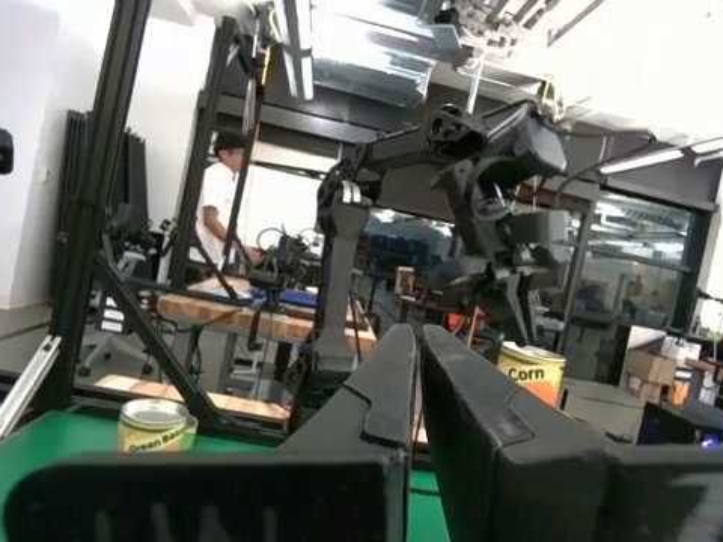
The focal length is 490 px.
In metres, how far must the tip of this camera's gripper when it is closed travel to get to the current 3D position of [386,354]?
0.02

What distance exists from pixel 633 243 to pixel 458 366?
1756 millimetres

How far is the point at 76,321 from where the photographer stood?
0.69 m

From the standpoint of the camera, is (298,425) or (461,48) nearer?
(298,425)

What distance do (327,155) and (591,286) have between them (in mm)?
982

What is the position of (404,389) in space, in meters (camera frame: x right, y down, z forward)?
(0.007, 0.018, 0.077)

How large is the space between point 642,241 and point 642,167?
0.804ft

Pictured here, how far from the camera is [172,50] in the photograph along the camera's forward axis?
1795 mm

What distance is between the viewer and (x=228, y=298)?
3.813 ft

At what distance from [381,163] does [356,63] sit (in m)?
0.85

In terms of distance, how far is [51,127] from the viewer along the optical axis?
249.2cm

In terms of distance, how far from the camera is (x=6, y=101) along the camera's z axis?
7.666 ft

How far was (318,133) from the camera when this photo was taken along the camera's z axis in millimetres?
1589

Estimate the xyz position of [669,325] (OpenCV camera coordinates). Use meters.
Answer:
(1.017, 0.181, 1.590)

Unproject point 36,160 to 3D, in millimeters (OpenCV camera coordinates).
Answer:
(-1533, -524, 2417)

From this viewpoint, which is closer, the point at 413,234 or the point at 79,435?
the point at 79,435

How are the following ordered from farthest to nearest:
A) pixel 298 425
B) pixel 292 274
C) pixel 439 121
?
pixel 292 274 → pixel 298 425 → pixel 439 121

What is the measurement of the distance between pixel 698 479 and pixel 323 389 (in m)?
0.72

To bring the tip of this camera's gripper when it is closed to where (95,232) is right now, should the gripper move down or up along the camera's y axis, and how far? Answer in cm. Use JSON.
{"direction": "up", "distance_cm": 6.8}

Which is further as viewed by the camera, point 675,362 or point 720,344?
point 675,362

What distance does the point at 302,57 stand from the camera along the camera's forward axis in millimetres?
1237

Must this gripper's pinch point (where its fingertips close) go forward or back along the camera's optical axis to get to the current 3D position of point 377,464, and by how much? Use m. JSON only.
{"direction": "back", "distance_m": 0.072}

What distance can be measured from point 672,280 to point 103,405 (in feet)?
5.42

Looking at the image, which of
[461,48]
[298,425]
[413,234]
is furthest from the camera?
[413,234]

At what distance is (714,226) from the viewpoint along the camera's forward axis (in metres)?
1.52

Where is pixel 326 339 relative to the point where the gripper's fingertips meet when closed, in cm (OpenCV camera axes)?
(-6.5, 7.9, 60.8)

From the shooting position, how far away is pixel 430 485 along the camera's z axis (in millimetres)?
661
